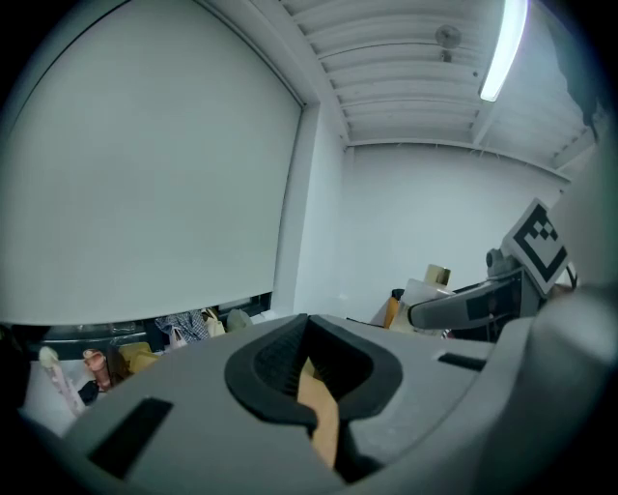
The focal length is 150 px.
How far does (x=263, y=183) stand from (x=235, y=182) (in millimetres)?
244

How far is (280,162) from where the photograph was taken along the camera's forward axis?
1.13 metres

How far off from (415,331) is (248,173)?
1.06 m

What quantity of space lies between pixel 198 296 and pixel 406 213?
2280mm

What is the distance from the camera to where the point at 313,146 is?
1.18 m

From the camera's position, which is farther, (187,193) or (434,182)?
(434,182)

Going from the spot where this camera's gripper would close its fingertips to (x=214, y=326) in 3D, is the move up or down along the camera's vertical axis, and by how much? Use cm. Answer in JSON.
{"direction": "down", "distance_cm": 34.4}

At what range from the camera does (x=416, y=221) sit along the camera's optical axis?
65.28 inches

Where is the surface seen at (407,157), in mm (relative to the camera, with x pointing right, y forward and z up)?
(1440, 1720, 1276)

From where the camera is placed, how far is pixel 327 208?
1.58 meters

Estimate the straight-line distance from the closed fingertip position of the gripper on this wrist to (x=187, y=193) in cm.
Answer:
79.9

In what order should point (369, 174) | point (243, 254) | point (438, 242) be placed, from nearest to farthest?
point (243, 254)
point (438, 242)
point (369, 174)

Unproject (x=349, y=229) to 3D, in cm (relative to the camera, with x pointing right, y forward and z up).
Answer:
(57.3, 203.4, 20.5)

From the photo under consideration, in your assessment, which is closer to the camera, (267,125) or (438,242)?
(267,125)

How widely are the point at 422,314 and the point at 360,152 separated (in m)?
2.54

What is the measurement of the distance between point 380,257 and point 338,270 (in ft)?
2.02

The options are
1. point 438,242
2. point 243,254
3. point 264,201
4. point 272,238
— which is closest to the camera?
point 243,254

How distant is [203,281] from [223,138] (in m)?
0.81

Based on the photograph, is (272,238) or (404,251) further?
(404,251)

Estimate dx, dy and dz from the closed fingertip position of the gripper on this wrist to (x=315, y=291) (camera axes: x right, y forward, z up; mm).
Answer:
(59, 1372, -445)

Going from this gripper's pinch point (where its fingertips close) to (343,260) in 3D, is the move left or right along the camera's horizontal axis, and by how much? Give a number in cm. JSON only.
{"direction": "right", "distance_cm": 48.2}

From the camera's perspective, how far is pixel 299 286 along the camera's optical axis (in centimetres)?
121.3

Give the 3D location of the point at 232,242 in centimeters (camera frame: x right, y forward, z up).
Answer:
(-46.7, 83.1, 1.1)

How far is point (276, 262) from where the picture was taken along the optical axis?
1242 mm

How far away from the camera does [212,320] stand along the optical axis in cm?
60.8

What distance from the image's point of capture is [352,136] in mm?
1931

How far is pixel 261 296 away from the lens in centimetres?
129.9
